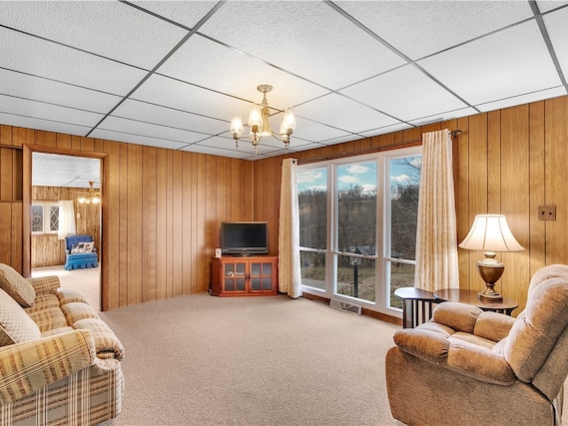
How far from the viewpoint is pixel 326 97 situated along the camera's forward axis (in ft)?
9.11

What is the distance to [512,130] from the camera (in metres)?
3.12

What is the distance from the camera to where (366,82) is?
2483mm

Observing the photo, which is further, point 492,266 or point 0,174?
point 0,174

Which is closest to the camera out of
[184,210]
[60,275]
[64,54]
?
[64,54]

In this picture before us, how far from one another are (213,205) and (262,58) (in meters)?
3.73

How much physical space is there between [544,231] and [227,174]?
443 centimetres

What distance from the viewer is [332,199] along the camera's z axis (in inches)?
191

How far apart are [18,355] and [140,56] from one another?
6.16 ft

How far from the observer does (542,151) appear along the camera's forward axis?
296cm

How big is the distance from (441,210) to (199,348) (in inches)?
113

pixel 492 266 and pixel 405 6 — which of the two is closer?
pixel 405 6

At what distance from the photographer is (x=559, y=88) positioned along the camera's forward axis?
2.65m

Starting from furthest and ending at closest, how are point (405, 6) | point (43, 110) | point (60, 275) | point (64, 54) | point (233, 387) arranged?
point (60, 275), point (43, 110), point (233, 387), point (64, 54), point (405, 6)

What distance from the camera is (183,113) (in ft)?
10.4

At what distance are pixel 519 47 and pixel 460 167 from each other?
5.36 ft

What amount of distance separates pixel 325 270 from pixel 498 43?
3597 mm

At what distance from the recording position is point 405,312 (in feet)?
10.4

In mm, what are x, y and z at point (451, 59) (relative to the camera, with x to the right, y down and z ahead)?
(1104, -1016, 2150)

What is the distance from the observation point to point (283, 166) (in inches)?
205

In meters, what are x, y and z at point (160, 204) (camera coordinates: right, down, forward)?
(-1.92, -0.14, 4.84)

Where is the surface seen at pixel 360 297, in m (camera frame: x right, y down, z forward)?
(1.09, 1.21, 4.60)

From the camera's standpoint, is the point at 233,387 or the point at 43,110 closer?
the point at 233,387
